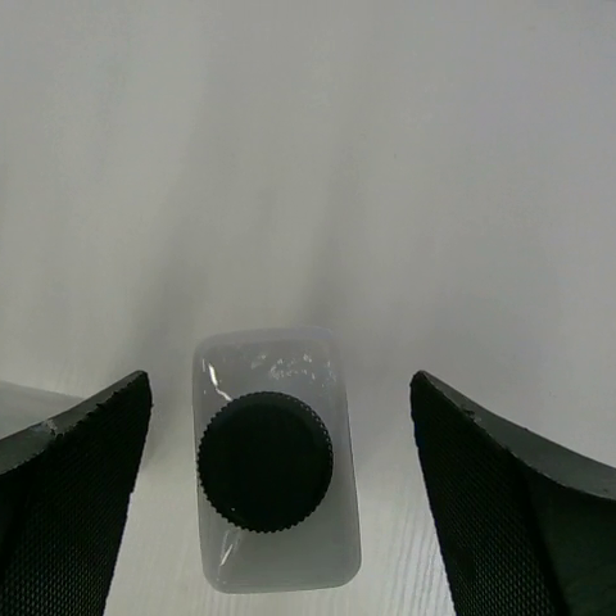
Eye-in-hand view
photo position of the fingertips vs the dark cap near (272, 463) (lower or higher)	higher
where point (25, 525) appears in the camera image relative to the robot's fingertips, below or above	below
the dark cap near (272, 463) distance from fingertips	3.0 centimeters
